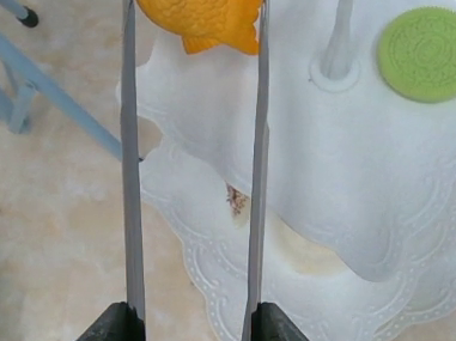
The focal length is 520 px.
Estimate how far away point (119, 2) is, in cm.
58.1
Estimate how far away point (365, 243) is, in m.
0.206
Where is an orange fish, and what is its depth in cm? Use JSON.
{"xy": [187, 0], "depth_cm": 19.5}
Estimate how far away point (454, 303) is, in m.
0.432
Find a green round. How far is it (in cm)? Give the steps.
Position in the image: (431, 42)
Opposite edges: (429, 7), (429, 102)
Span in the image = 102 - 7 = 95 px
Actual span: about 4.3 cm
Distance = focal length * actual span / span in the image = 520 * 4.3 / 95 = 23.5 cm
